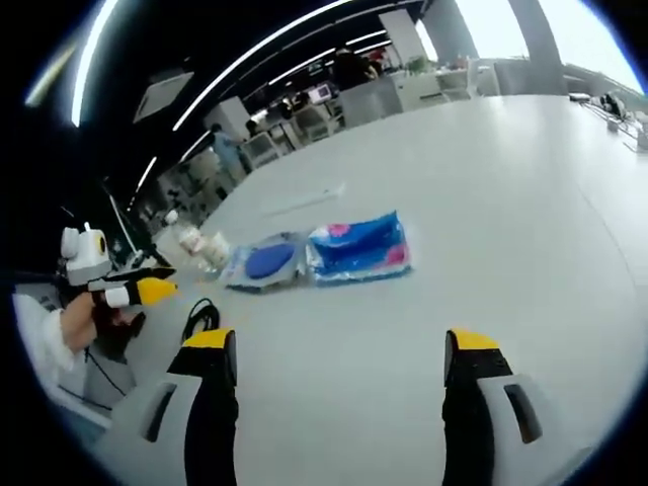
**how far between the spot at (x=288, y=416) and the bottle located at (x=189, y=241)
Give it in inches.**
15.9

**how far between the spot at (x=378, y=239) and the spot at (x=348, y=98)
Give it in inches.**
57.7

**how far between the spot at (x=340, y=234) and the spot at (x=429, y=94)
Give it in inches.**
139.4

